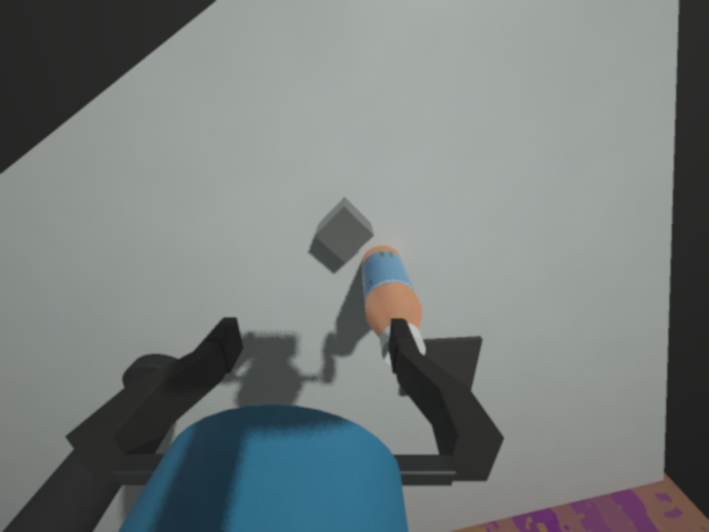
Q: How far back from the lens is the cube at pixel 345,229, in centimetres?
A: 23.9
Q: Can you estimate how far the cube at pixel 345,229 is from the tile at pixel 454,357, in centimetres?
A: 24.7
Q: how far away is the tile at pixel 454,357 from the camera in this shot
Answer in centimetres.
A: 35.9
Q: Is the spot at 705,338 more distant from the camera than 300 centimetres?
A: No
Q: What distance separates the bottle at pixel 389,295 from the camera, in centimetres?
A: 20.3
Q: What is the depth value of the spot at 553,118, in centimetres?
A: 23.6
